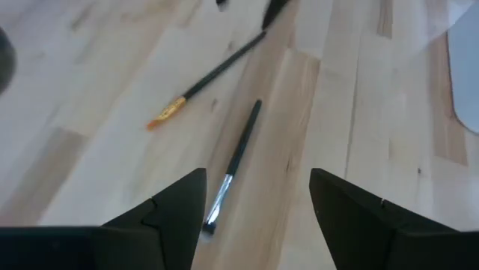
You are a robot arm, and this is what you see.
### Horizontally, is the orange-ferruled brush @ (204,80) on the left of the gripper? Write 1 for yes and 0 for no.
1

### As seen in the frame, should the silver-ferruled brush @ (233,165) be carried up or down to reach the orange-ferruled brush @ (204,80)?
up

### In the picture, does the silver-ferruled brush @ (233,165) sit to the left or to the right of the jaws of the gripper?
left

